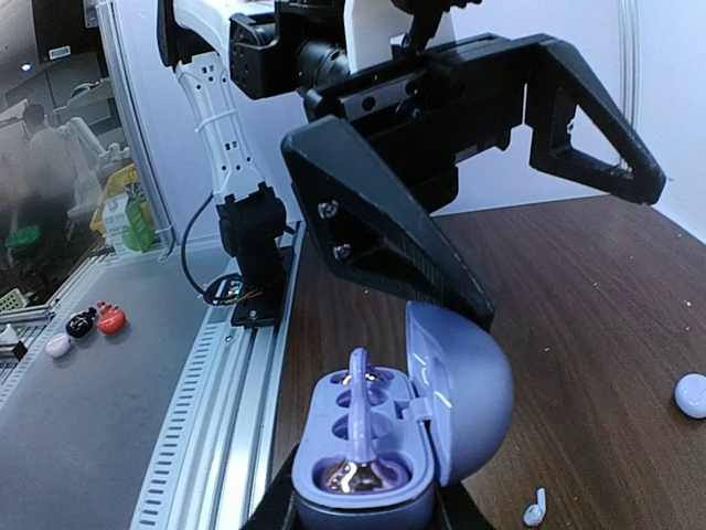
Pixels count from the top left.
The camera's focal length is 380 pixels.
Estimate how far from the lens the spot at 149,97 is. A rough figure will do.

I'd estimate 583 millimeters.

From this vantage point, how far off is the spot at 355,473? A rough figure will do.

The spot at 355,473 sits about 60 millimeters away.

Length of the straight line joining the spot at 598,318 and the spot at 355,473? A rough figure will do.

Just about 432 millimeters.

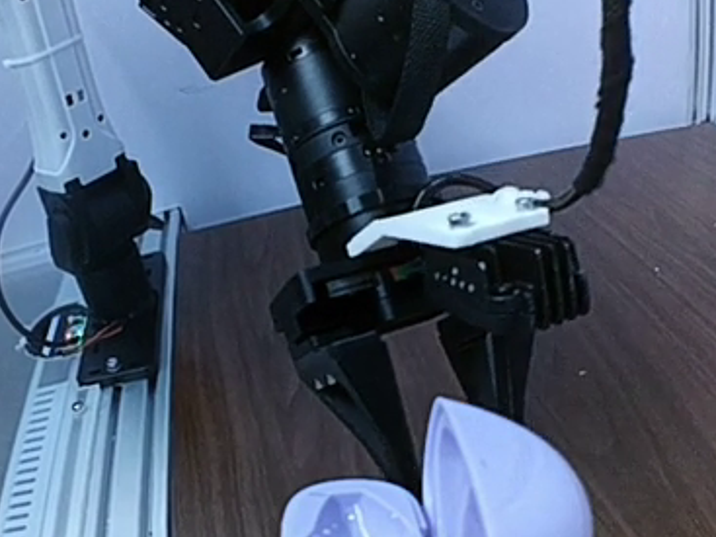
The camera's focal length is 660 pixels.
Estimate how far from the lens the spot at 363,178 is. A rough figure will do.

I'd estimate 264 millimeters.

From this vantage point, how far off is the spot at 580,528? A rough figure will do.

The spot at 580,528 sits about 69 millimeters away.

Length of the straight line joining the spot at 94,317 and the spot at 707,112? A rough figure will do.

Just about 823 millimeters.

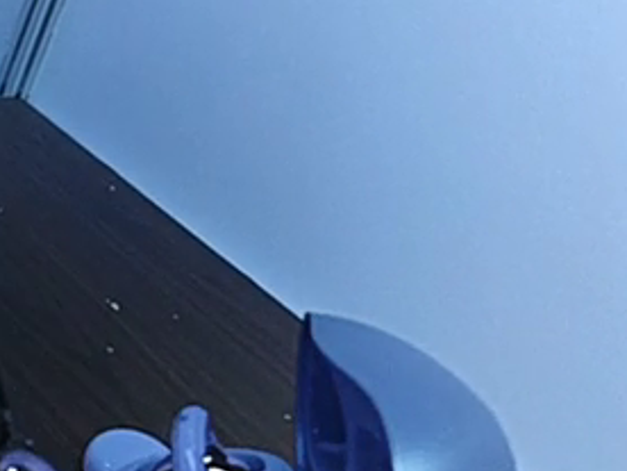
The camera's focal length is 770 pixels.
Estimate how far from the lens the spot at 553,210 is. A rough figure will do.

I'd estimate 569 millimeters.

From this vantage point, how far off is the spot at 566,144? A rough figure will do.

The spot at 566,144 sits about 563 millimeters away.

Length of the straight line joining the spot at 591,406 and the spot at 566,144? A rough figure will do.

Just about 196 millimeters.

